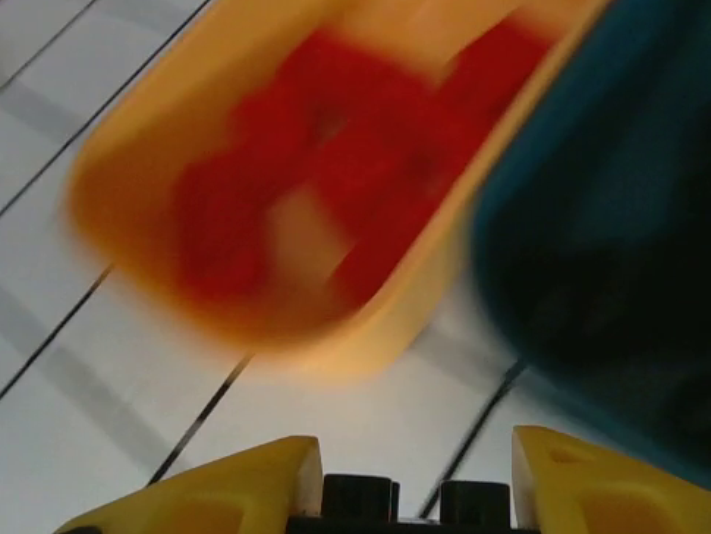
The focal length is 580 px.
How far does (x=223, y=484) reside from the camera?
0.246 ft

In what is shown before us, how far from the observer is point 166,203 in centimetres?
28.0

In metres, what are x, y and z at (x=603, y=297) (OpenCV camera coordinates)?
(0.093, 0.011, 0.211)

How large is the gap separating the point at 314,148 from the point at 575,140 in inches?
4.47

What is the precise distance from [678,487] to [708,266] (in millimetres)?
167

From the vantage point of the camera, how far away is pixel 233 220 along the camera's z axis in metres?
0.259

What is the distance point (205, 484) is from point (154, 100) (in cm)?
22.4

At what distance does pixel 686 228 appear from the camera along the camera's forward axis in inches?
8.44

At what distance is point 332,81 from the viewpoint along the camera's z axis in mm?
283

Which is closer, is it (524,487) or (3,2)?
(524,487)

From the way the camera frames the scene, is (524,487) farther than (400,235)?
No

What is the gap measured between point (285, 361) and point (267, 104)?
145 mm

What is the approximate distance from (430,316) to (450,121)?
81mm

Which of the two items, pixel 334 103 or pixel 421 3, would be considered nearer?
pixel 334 103

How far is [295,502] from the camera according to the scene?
0.256 ft

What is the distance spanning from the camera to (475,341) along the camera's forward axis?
0.227m

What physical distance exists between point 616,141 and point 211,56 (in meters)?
0.187

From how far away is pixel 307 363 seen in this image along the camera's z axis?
17.4 cm

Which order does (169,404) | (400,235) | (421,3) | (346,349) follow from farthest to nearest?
(421,3), (169,404), (400,235), (346,349)

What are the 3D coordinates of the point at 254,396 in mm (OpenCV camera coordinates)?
(-42, 54, 246)

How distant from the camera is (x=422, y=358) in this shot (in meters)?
0.231

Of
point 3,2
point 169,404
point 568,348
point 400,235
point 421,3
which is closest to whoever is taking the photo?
point 568,348

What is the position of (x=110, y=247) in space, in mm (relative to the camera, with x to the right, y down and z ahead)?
(-97, -8, 236)
